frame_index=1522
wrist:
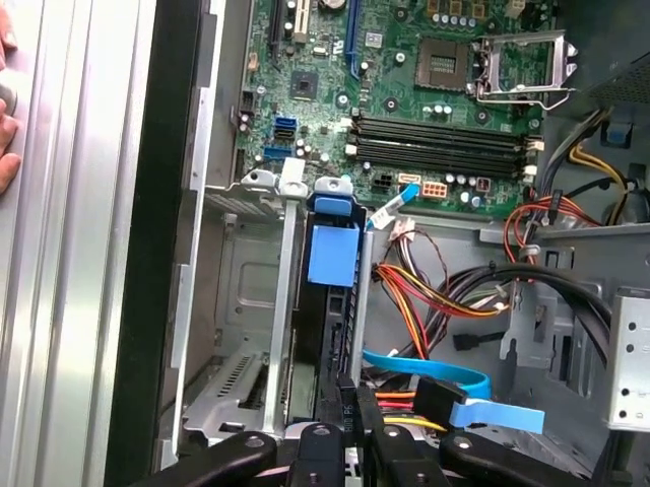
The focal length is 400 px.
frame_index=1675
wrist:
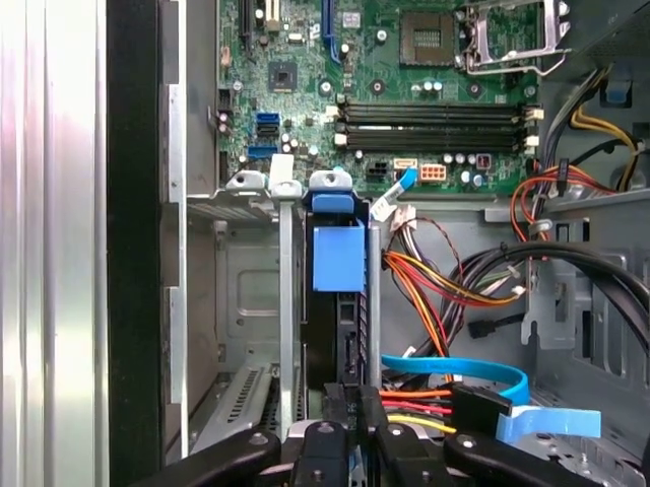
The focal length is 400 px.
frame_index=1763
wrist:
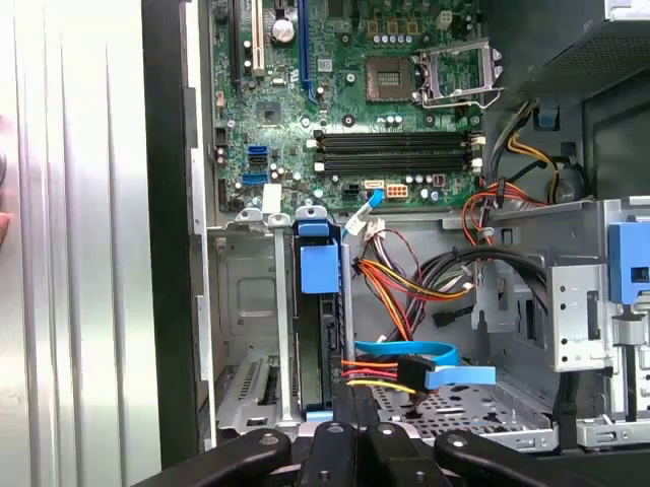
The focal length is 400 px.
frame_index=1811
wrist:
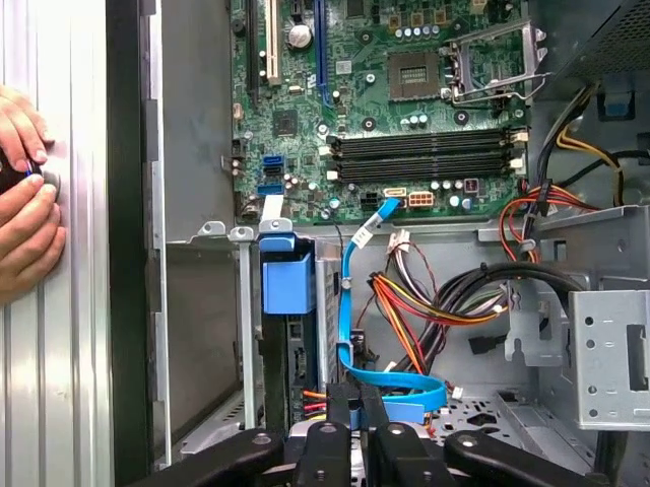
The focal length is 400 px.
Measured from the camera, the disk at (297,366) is 203 millimetres away.
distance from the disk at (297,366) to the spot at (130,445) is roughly 89 millimetres
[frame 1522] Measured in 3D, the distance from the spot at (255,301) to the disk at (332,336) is 160 millimetres.
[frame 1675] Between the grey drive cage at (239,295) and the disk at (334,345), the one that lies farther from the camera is the grey drive cage.
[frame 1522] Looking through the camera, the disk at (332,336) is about 186 millimetres away.
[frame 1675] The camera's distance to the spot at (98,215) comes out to 314 millimetres.
